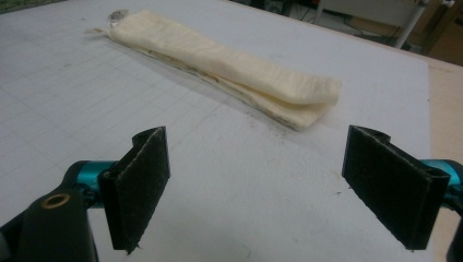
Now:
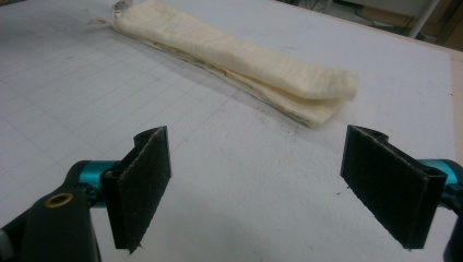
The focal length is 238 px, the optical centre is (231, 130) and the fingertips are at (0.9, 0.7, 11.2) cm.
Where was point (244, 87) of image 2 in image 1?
[235, 93]
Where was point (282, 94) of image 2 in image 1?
[270, 99]
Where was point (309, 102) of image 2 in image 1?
[296, 106]
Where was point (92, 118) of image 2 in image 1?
[89, 122]
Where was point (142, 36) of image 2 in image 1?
[137, 45]
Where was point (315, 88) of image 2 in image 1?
[301, 94]
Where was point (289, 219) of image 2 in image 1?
[277, 216]
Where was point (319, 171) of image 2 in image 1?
[305, 171]
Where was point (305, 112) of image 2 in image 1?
[292, 117]
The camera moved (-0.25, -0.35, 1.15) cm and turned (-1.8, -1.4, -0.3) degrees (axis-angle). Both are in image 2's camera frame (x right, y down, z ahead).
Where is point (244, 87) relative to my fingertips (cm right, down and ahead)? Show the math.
In image 1: (235, 93)
Lens distortion: small
With the camera's turn undone = (235, 93) rotated by (1.8, 1.4, 0.3) degrees = (241, 85)
Disparity in x = 241 − 244 = -3 px, too small to triangulate
Depth ≈ 24.5 cm
Right of the camera = (x − centre x) × depth / focal length = (244 − 231) × 24.5 / 238 = 1.3 cm
Down from the camera = (y − centre y) × depth / focal length = (87 − 130) × 24.5 / 238 = -4.4 cm
From the fingertips = (right, down, depth) − fingertips = (1.3, -4.4, 24.5) − (0.9, 0.7, 11.2) = (0.4, -5.1, 13.3) cm
Between the fingers? no
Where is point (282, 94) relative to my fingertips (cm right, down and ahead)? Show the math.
In image 1: (270, 99)
Lens distortion: small
With the camera's turn undone = (270, 99) rotated by (1.8, 1.4, 0.3) degrees = (276, 91)
Disparity in x = 276 − 282 = -6 px, too small to triangulate
Depth ≈ 22.5 cm
Right of the camera = (x − centre x) × depth / focal length = (282 − 231) × 22.5 / 238 = 4.8 cm
Down from the camera = (y − centre y) × depth / focal length = (94 − 130) × 22.5 / 238 = -3.4 cm
From the fingertips = (right, down, depth) − fingertips = (4.8, -3.4, 22.5) − (0.9, 0.7, 11.2) = (3.9, -4.1, 11.3) cm
Between the fingers? no
